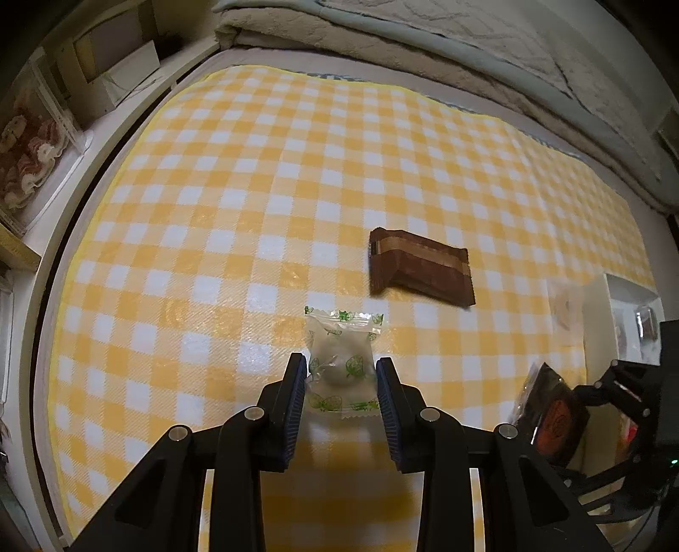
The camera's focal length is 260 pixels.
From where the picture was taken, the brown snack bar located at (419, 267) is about 0.197 meters away.
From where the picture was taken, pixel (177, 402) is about 0.142 meters away.
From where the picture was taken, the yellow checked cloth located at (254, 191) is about 0.203 meters away.
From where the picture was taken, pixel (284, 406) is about 0.080 meters away.
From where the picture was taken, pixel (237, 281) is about 0.178 meters away.
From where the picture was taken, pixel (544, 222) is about 0.254 meters away.
